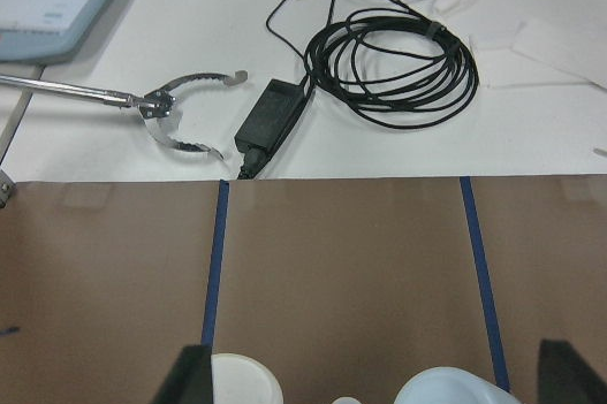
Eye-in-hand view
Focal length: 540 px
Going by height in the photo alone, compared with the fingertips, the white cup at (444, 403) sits lower.
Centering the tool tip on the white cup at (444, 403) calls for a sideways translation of 45 mm to the right.
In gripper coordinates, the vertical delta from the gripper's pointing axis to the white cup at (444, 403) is 79 mm down.
